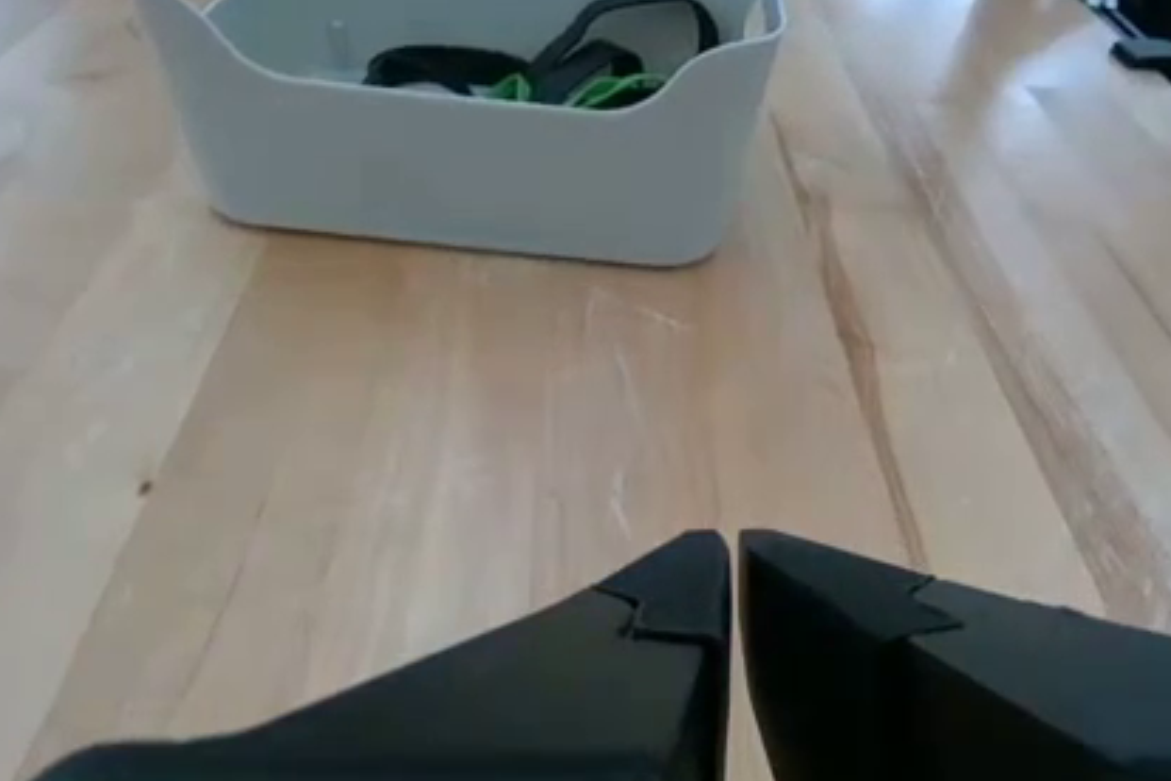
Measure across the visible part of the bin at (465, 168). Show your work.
True size ≈ 18.1 cm
Edges: (146, 30), (762, 96)
Size in pixels = √((762 - 146)² + (96 - 30)²) = 620 px
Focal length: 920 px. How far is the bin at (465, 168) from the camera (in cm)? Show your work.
Distance from the camera = focal length × true size / size in pixels = 920 × 18.1 / 620 = 26.9 cm
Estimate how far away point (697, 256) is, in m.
0.312
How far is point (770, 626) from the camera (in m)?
0.088
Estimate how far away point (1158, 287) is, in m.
0.336
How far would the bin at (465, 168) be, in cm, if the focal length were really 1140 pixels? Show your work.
Distance from the camera = focal length × true size / size in pixels = 1140 × 18.1 / 620 = 33.3 cm
